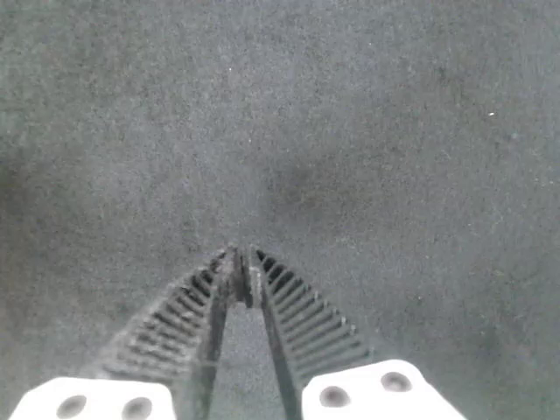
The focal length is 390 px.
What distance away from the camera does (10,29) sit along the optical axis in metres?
0.150

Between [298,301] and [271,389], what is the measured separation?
0.275ft

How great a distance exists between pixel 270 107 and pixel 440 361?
13.1 centimetres

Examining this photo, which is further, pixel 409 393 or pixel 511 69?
pixel 511 69

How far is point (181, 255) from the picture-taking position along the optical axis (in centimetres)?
16.1

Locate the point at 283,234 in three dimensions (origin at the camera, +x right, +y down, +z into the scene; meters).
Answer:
(-0.003, 0.010, 0.163)

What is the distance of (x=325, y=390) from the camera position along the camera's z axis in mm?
75

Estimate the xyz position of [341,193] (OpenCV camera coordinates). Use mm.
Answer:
(22, -7, 163)

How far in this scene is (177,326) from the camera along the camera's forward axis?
92 mm

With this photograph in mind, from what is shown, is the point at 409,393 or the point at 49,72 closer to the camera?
the point at 409,393

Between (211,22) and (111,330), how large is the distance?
12.9 centimetres

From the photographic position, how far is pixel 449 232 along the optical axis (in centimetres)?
16.8

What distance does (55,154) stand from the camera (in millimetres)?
154

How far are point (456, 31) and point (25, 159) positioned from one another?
0.583 ft

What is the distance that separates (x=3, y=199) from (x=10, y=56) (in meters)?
0.055

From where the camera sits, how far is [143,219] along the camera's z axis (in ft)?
0.520

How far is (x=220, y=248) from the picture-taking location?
0.529 feet

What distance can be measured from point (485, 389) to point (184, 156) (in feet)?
0.540

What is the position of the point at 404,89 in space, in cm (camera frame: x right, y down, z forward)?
(4.7, -4.9, 16.1)

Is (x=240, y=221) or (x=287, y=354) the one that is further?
(x=240, y=221)

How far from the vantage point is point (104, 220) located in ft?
0.517
